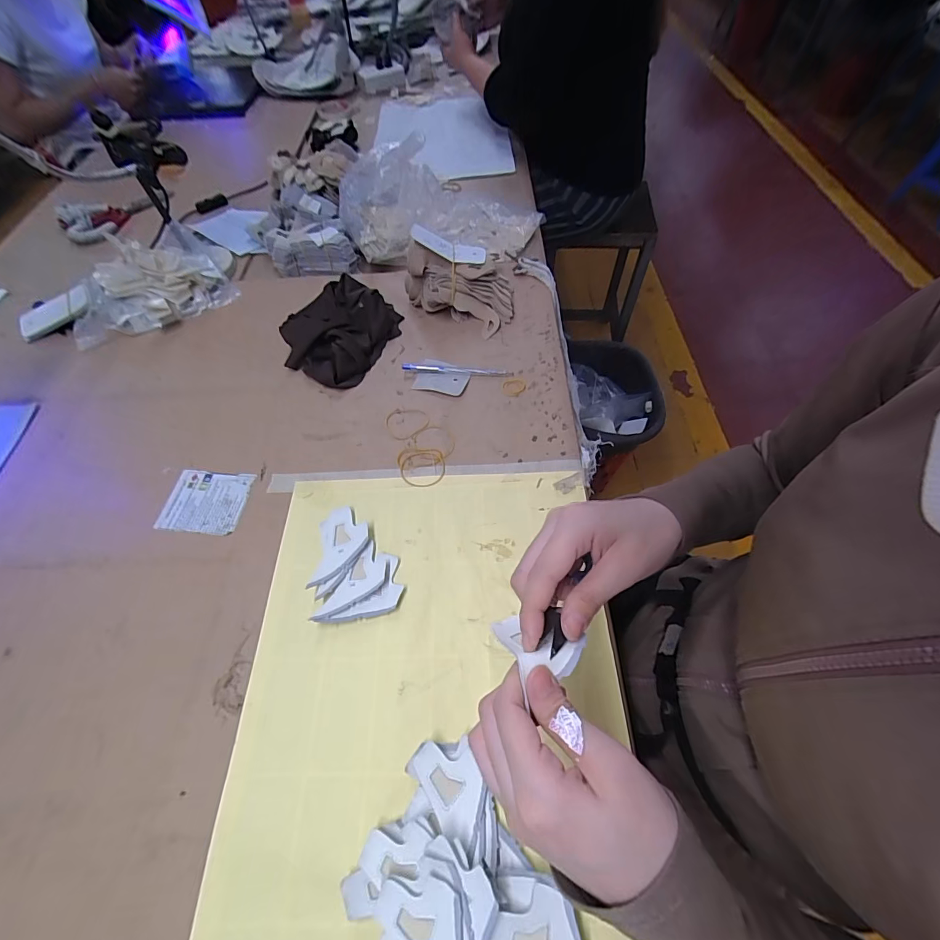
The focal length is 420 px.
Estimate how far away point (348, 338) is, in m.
0.552
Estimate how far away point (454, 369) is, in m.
0.531
